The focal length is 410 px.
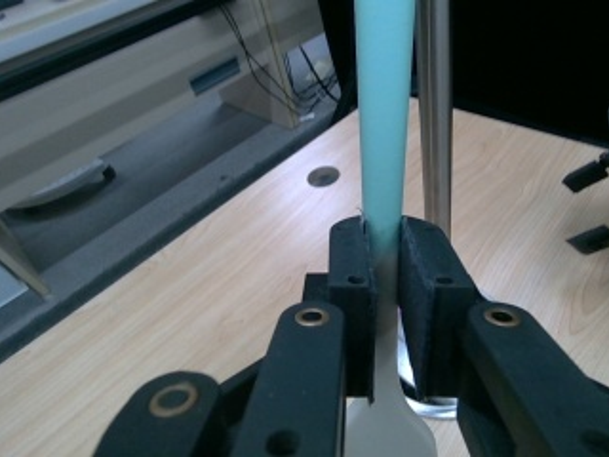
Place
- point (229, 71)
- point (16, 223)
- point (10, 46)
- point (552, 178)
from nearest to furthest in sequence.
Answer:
point (552, 178) < point (10, 46) < point (229, 71) < point (16, 223)

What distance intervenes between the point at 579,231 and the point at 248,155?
1.524m

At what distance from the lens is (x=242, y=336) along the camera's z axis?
44.7 centimetres

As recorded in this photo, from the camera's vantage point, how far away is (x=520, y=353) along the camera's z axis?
0.060 meters

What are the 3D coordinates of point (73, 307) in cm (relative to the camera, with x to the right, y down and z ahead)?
(-76.2, 26.2, 143.3)

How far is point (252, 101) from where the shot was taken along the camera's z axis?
202.2 cm

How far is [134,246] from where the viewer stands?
155.2 centimetres

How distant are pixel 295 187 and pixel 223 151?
53.55 inches

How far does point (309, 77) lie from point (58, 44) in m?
1.183

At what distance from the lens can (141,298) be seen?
1.715 feet

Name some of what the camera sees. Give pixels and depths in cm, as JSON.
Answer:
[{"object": "teal handle", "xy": [385, 115], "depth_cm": 8.1}]

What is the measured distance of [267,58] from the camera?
1678 mm

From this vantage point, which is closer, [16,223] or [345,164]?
[345,164]

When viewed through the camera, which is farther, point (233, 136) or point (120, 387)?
point (233, 136)

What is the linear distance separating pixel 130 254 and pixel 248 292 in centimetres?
117.6

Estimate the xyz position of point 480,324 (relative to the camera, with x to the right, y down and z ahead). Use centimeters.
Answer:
(3.0, 1.6, 6.8)

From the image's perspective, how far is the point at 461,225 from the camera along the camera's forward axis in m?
0.488

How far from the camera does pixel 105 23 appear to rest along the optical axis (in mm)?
1212
